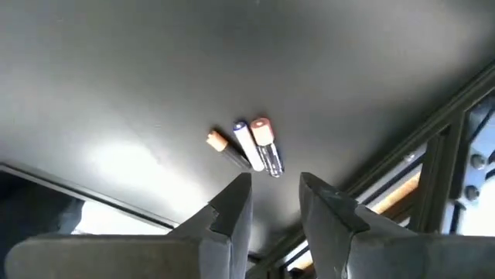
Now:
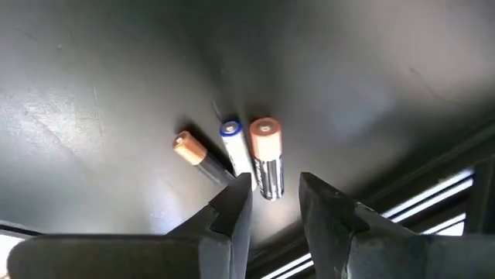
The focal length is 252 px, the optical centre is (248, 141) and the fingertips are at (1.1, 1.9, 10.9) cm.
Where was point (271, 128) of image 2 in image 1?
[263, 122]
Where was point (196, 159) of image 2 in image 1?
[220, 147]
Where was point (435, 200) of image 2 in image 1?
[406, 177]
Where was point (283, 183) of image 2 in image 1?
[282, 164]
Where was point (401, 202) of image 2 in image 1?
[380, 179]
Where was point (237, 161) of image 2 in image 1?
[246, 149]
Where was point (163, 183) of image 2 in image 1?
[199, 164]
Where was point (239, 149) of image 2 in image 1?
[247, 140]
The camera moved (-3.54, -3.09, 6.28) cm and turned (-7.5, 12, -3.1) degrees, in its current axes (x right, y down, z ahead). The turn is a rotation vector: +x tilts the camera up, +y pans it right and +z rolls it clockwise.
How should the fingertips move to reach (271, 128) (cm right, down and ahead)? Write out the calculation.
Match in image 1: (263, 122)
Lens distortion: small
Without the rotation = (263, 122) rotated by (7.5, -12, 3.1) degrees = (212, 87)
Shift in x = 212 - 271 = -59 px
Pixels from centre = 212 - 248 = -36 px
Depth = (focal length · move right - pixels from centre · move ahead) / shift = (252 · (-3.54) - (-36) · 6.28) / (-59) = (-892.08 - (-226.08)) / (-59) = -666 / (-59) = 11.3 cm
Right of the camera = (x - centre x) · depth / focal length = (271 - 248) · 11.3 / 252 = 1.0 cm
Down from the camera = (y - centre y) · depth / focal length = (128 - 141) · 11.3 / 252 = -0.6 cm
From the fingertips = (right, down, depth) - fingertips = (1.0, -0.6, 11.3) - (1.1, 1.9, 10.9) = (-0.1, -2.5, 0.4) cm
Would closing now pinch that exact spot? no
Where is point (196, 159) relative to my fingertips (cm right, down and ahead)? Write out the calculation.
Match in image 1: (220, 147)
Lens distortion: small
Without the rotation = (220, 147) rotated by (7.5, -12, 3.1) degrees = (165, 110)
Shift in y = 110 - 159 = -49 px
Pixels from centre = 110 - 141 = -31 px
Depth = (focal length · move down - pixels from centre · move ahead) / shift = (252 · (-3.09) - (-31) · 6.28) / (-49) = (-778.68 - (-194.68)) / (-49) = -584 / (-49) = 11.9 cm
Right of the camera = (x - centre x) · depth / focal length = (196 - 248) · 11.9 / 252 = -2.5 cm
Down from the camera = (y - centre y) · depth / focal length = (159 - 141) · 11.9 / 252 = 0.9 cm
From the fingertips = (right, down, depth) - fingertips = (-2.5, 0.9, 11.9) - (1.1, 1.9, 10.9) = (-3.6, -1.0, 1.0) cm
Would closing now pinch that exact spot? maybe
